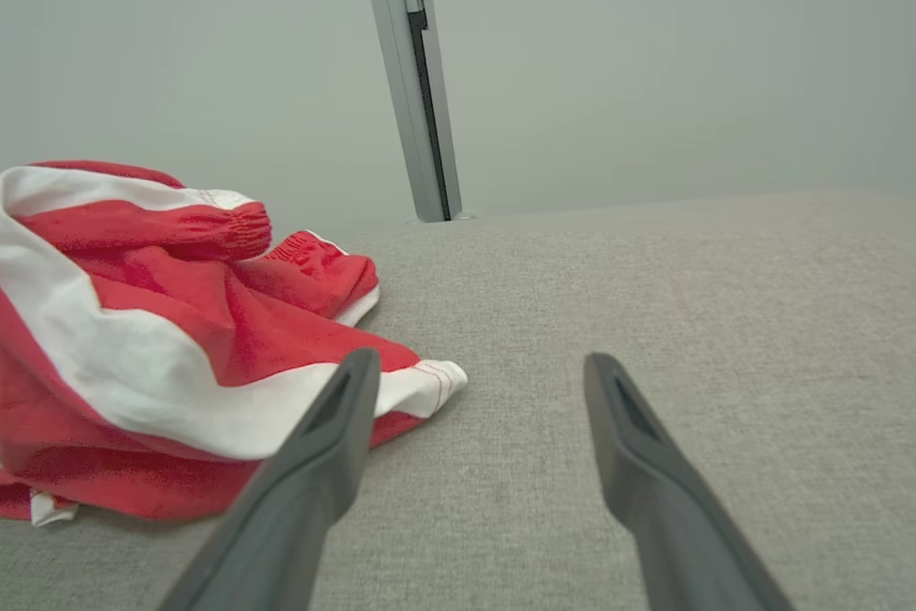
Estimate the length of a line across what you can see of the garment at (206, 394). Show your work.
Actual span ≈ 12.3 cm
Endpoints: (198, 189), (211, 515)
Apparent span = √((211 − 198)² + (515 − 189)²) = 326 px
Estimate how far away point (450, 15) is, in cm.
55.7
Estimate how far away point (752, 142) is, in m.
0.61
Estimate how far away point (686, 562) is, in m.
0.07
